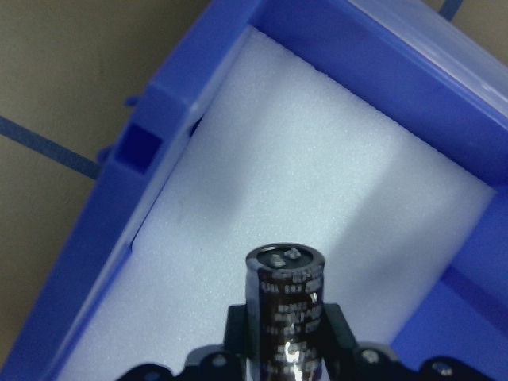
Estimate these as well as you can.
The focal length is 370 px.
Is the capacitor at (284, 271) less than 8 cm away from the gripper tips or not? yes
